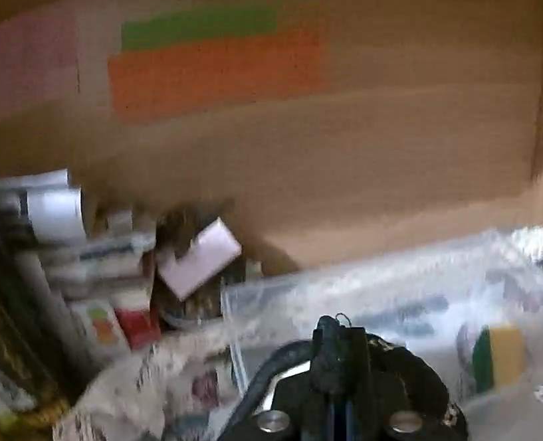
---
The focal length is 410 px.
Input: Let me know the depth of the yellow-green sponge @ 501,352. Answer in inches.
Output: 10.3 inches or so.
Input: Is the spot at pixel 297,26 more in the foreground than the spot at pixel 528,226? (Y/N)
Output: Y
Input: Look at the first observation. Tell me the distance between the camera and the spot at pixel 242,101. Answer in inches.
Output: Somewhere near 15.0 inches.
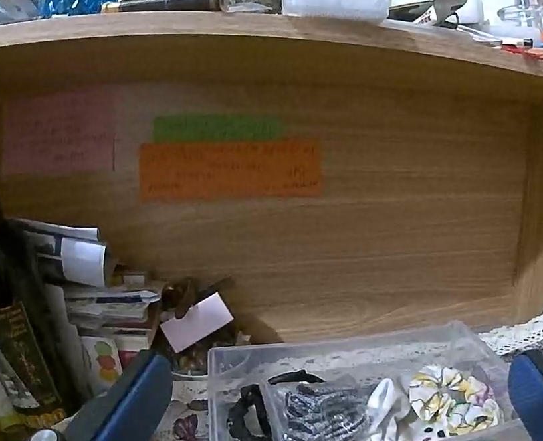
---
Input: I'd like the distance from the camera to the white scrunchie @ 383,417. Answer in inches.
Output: That's 10.9 inches.
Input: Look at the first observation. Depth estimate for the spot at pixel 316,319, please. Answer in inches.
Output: It's 14.8 inches away.
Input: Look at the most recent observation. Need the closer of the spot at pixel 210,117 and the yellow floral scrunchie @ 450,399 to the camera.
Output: Should be the yellow floral scrunchie @ 450,399.
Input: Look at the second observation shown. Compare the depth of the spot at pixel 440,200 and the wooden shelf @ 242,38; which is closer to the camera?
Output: That's the wooden shelf @ 242,38.
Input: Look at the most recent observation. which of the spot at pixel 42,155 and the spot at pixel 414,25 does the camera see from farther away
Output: That's the spot at pixel 42,155.
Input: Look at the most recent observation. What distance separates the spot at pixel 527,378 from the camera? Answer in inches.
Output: 3.4 inches, roughly.
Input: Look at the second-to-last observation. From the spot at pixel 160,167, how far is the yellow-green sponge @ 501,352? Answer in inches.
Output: Looks like 13.5 inches.
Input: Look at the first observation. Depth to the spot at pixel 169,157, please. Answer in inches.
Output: The spot at pixel 169,157 sits about 15.2 inches away.
